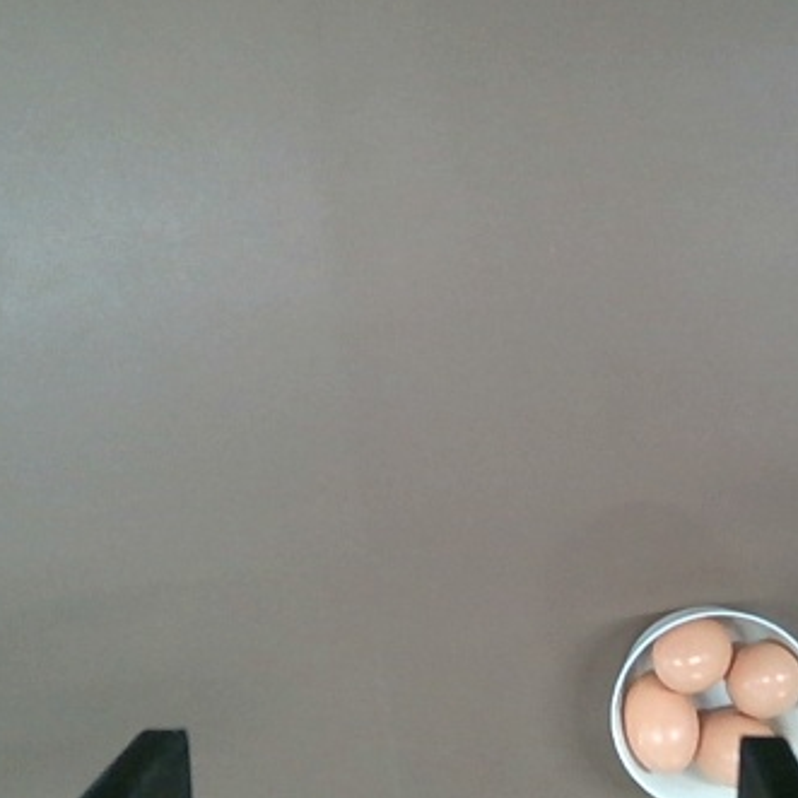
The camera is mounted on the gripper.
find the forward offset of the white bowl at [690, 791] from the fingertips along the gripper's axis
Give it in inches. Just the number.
13.2
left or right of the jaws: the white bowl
right
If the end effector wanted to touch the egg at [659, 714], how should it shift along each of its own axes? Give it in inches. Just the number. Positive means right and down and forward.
3.3, 5.7, 13.2
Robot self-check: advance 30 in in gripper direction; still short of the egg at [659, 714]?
No.
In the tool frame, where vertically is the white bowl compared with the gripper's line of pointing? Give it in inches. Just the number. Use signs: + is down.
7.5
